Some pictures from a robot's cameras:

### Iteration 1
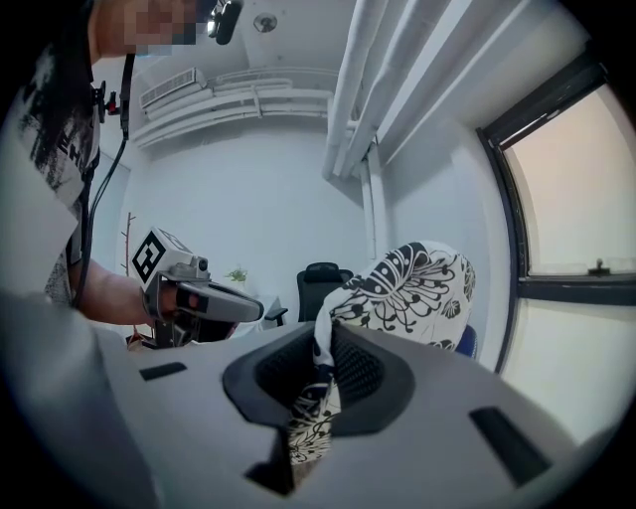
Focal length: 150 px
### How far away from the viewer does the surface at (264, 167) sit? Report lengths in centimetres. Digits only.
156.1

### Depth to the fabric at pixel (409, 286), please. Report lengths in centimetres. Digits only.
12.3


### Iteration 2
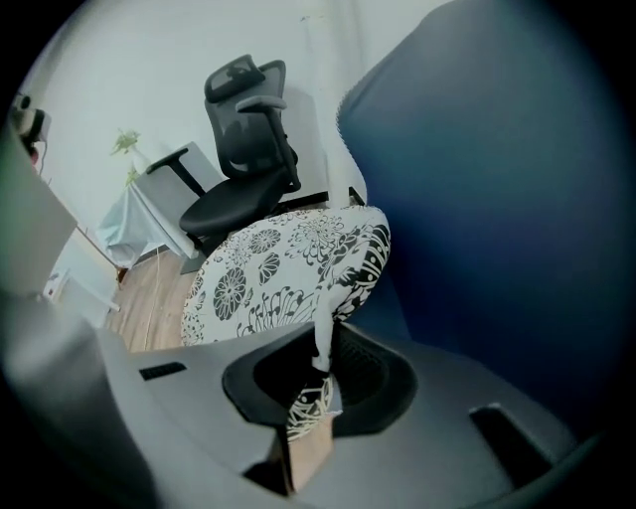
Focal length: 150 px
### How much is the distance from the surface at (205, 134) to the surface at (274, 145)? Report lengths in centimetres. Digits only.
58.9

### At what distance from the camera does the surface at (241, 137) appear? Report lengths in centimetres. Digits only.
65.9

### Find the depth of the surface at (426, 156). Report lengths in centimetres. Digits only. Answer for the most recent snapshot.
11.9

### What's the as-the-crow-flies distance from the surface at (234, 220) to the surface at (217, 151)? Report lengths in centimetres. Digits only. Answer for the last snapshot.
62.5

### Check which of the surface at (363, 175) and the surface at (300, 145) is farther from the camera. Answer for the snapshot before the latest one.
surface at (300, 145)

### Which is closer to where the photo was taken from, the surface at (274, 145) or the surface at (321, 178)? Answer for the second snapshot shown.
surface at (274, 145)

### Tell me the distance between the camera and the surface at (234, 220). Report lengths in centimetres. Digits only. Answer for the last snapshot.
48.3

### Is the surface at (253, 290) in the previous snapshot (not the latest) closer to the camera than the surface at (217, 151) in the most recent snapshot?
No

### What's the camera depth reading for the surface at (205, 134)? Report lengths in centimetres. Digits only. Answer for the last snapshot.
71.5

